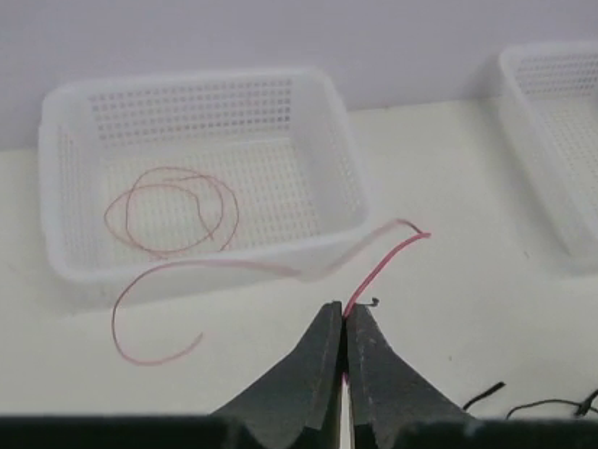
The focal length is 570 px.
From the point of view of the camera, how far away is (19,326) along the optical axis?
64.4 centimetres

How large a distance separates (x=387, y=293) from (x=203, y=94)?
343 millimetres

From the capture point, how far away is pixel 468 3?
2.422 feet

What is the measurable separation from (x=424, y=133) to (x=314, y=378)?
2.633 feet

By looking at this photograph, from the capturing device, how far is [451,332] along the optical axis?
2.249 feet

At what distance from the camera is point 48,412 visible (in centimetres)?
59.7

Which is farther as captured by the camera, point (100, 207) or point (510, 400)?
point (100, 207)

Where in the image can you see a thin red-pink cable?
(265, 267)

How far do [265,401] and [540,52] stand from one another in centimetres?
88.5

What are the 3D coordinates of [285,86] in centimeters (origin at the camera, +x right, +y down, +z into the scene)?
(-1.6, -18.2, 76.2)

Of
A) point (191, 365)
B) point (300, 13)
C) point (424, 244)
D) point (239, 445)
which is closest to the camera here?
point (239, 445)

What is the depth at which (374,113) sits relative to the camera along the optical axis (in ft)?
2.839

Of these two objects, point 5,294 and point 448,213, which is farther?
point 448,213

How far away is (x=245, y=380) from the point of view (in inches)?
24.92

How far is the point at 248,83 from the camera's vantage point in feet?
2.455

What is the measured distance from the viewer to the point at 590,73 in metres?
0.892

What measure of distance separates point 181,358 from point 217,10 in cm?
39.3

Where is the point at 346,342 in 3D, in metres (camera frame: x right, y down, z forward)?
(0.010, 0.023, 0.112)
